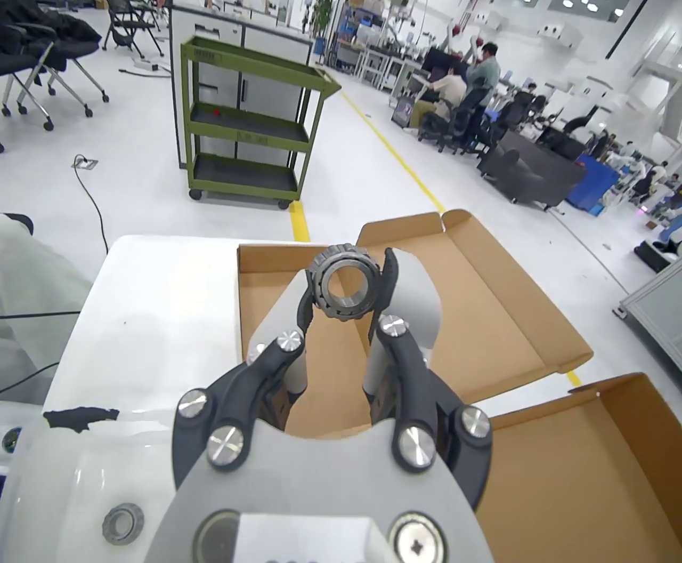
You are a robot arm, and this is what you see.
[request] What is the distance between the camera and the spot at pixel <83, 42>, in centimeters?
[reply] Looks like 165.2 cm.
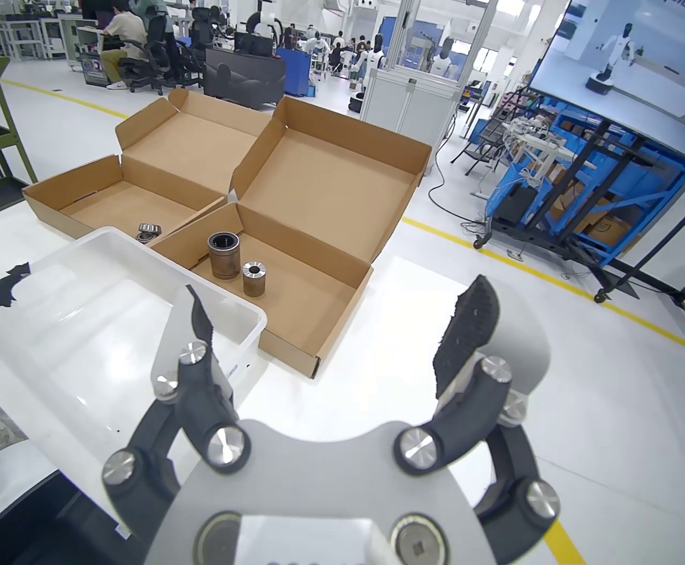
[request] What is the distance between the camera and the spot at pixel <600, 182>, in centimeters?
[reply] Looks like 160.6 cm.
